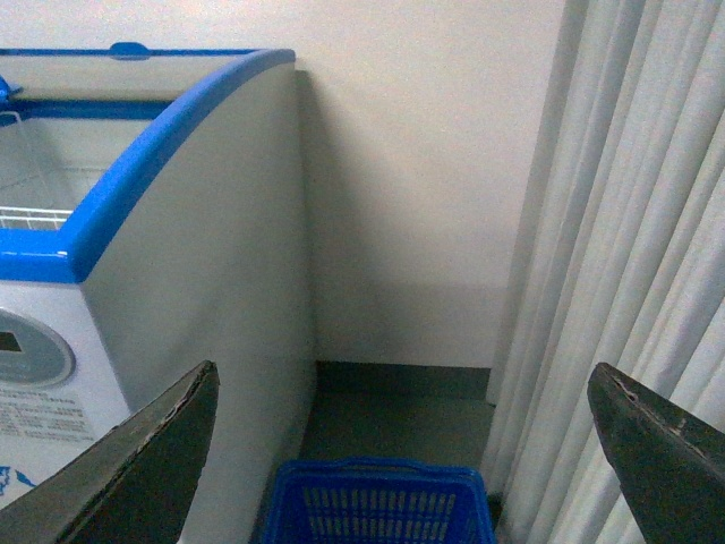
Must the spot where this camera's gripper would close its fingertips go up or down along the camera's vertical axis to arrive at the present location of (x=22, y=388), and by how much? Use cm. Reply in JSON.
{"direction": "down", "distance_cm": 6.0}

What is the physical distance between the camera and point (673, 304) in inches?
15.03

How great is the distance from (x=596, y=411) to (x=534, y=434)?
65.3 cm

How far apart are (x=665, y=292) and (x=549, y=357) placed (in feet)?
0.929

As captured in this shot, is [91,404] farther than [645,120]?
No

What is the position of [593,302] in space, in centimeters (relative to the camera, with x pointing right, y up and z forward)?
(26.8, -2.9, 52.3)

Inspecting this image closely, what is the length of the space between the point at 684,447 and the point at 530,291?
665mm

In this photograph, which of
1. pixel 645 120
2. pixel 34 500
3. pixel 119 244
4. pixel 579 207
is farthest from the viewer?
pixel 579 207

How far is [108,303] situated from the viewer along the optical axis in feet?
0.994

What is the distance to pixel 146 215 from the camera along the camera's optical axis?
33.4 cm

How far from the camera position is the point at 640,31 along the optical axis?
43.9 centimetres

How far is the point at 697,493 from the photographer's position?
0.235 feet

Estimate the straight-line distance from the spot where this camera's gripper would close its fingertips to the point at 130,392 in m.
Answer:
0.305

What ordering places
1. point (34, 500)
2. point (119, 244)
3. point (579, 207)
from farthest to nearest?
point (579, 207), point (119, 244), point (34, 500)

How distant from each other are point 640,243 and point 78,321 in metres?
0.479

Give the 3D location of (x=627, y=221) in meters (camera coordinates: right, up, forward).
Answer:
(0.269, 0.057, 0.456)

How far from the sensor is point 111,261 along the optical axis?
303mm

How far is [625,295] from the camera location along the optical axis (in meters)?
0.457

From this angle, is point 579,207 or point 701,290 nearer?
point 701,290

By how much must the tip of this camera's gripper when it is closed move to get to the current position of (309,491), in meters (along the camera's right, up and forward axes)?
(-0.097, -0.337, 0.655)

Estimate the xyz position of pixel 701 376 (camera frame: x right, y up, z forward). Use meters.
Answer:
(0.260, -0.076, 0.343)

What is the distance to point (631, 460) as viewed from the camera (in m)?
0.085

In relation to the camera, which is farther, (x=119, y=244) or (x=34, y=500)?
(x=119, y=244)

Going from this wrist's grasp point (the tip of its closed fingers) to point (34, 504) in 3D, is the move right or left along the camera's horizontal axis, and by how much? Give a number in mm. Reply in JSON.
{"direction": "left", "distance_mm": 53}

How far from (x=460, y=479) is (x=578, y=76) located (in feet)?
2.002

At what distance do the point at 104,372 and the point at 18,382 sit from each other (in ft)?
0.239

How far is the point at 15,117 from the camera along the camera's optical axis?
67.4cm
